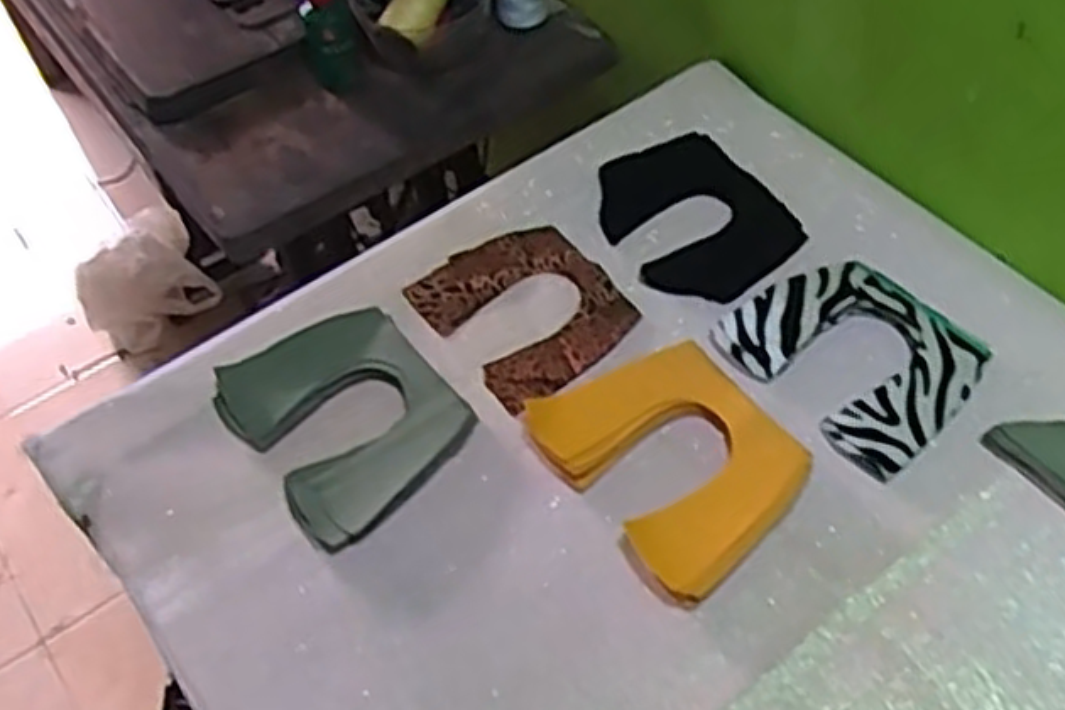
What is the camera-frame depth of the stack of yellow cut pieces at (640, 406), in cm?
68.6
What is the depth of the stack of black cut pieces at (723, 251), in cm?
82.6
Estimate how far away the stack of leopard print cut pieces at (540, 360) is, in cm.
78.5
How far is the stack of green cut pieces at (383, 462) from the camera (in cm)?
72.1
